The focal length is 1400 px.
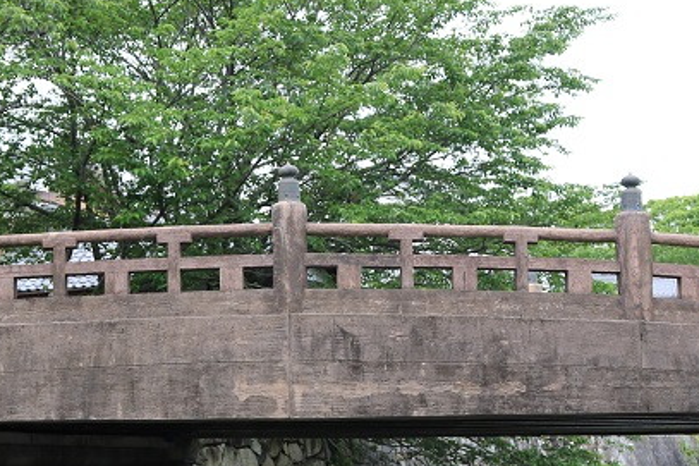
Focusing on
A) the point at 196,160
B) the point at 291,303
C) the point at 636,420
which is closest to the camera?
the point at 291,303

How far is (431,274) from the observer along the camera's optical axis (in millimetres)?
17512

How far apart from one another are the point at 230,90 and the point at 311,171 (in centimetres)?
125

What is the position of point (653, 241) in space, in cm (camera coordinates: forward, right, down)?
(1099, 238, 7)

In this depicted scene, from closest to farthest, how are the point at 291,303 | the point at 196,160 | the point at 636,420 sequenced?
the point at 291,303 < the point at 636,420 < the point at 196,160

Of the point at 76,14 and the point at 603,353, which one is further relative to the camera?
the point at 76,14

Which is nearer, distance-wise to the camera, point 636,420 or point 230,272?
point 230,272

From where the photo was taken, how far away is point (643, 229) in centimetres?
1082

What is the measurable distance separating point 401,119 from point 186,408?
5.75 metres

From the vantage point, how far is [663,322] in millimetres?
10668

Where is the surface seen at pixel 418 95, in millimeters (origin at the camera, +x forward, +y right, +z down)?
(16086, 781, -1562)

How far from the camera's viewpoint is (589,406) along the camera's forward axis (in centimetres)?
1045

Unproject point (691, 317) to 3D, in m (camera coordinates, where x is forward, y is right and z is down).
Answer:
(10.71, 2.61, 0.65)

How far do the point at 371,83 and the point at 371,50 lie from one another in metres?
1.29

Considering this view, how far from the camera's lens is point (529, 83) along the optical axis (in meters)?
17.3

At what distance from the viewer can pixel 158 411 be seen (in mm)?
10618

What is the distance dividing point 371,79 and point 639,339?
257 inches

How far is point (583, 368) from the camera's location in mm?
10579

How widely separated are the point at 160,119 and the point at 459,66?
384 cm

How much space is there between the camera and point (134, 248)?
54.3ft

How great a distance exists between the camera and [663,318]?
10.7m

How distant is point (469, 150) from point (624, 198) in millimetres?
5690

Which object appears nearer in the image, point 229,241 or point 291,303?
point 291,303
